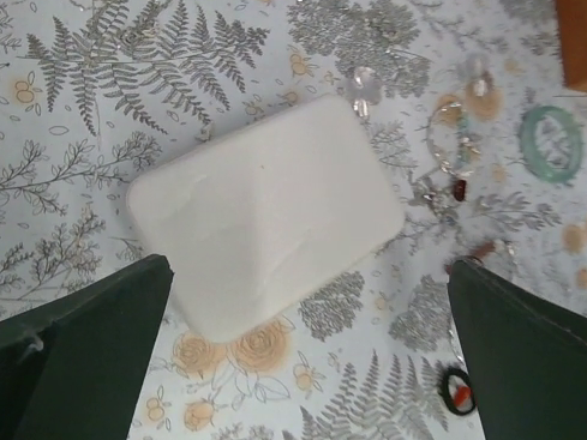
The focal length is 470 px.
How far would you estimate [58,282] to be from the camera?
10.96 inches

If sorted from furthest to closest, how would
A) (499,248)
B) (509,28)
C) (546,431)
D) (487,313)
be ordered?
(509,28), (499,248), (487,313), (546,431)

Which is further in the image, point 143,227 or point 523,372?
point 143,227

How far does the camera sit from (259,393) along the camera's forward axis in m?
0.313

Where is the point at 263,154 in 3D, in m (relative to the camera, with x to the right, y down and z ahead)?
(-0.018, -0.039, 0.279)

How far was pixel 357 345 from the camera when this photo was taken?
1.119ft

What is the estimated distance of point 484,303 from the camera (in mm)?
119

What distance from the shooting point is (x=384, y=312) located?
0.352 m

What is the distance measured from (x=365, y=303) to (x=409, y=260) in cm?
5.2

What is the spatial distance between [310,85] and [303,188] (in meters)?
0.105

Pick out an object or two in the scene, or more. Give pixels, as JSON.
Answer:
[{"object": "black ring", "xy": [455, 391]}, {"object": "teal bracelet", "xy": [552, 140]}]

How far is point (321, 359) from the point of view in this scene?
1.084ft

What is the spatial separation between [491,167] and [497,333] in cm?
33.0

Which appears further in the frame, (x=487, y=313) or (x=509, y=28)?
(x=509, y=28)

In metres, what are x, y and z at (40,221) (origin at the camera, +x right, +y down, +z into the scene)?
(-0.148, 0.001, 0.278)

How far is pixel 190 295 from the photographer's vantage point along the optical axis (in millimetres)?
256

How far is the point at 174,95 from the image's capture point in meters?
0.314

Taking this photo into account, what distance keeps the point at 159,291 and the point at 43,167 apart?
184 mm
